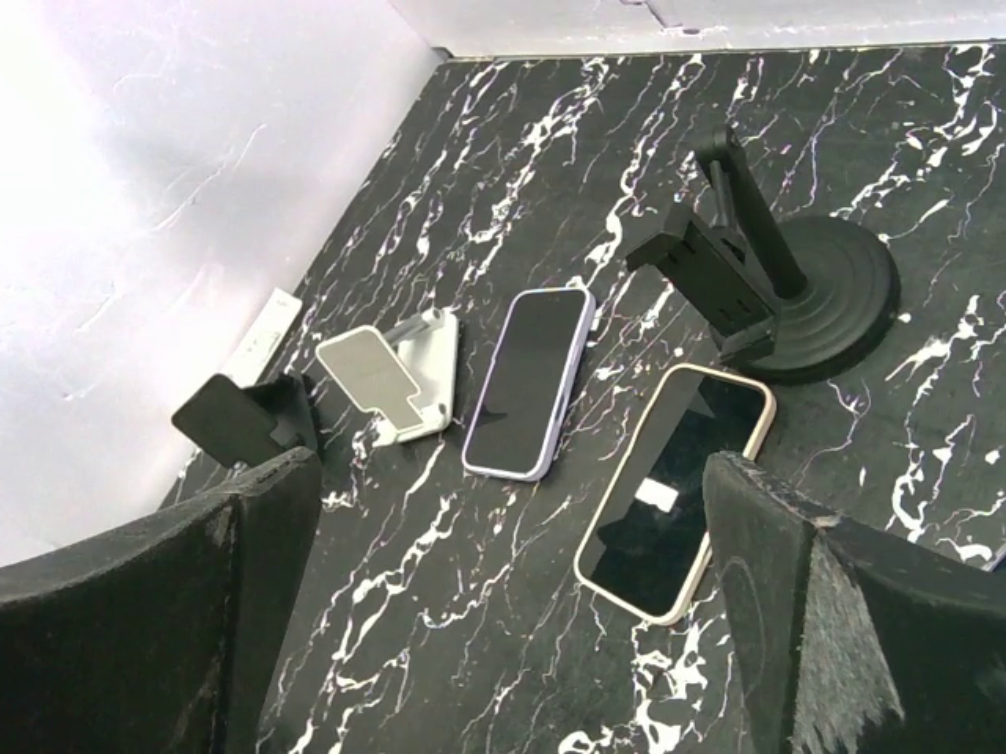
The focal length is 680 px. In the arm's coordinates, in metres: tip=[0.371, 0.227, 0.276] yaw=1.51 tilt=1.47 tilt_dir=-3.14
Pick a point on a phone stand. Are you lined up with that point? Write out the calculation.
Phone stand: pixel (393, 368)
Spot straight below the gripper: (818, 657)
Error right in the image ≈ -0.245 m
Error up in the image ≈ 0.225 m
Image right, in the arm's axes = (cos(yaw), sin(yaw)) = (cos(1.51), sin(1.51)) = (0.061, 0.998)
Image up, in the arm's axes = (-sin(yaw), cos(yaw)) = (-0.998, 0.061)
Move = error right × image right + error up × image up = -0.245 × (0.061, 0.998) + 0.225 × (-0.998, 0.061) = (-0.239, -0.231) m
Target = tip + move = (0.371, 0.227) + (-0.239, -0.231) = (0.132, -0.004) m
Length of the move = √((-0.239)² + (-0.231)²) = 0.332 m
Lined up (within 0.02 m)? 0.332 ≥ 0.02, so no
